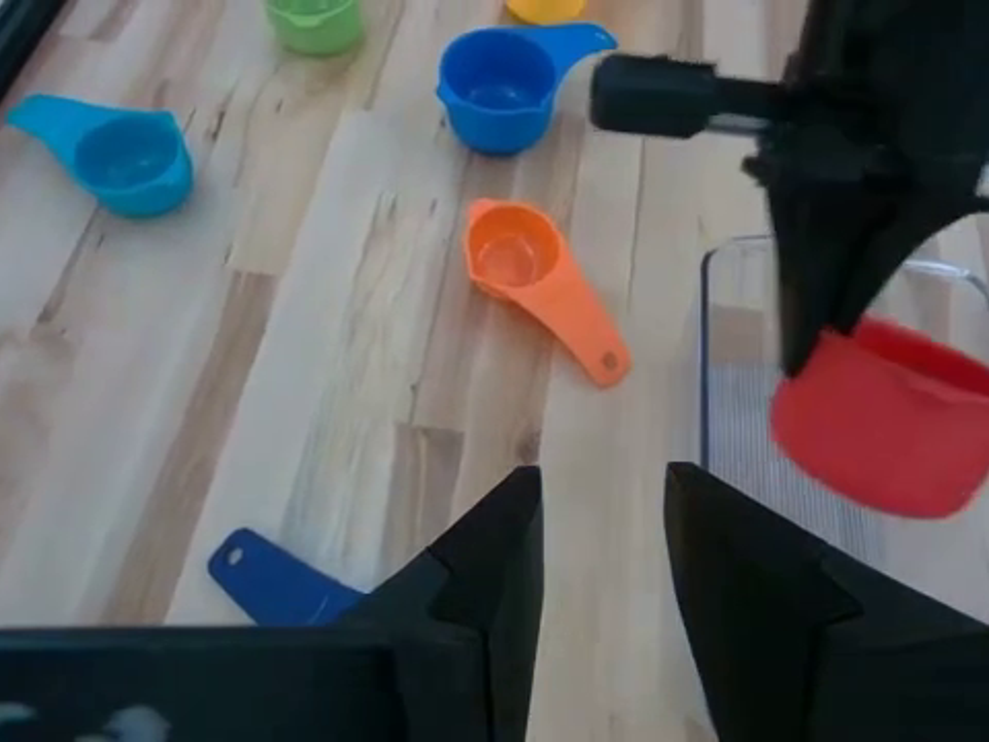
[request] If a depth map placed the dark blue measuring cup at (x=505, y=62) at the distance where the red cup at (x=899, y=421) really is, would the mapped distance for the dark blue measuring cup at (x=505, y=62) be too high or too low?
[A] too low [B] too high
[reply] A
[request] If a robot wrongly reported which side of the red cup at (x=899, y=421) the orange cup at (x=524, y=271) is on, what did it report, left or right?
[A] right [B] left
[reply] A
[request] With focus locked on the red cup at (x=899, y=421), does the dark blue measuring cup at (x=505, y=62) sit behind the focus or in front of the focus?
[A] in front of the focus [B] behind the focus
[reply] B
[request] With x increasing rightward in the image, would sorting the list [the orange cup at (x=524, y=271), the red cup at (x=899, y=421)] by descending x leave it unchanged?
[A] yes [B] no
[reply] B
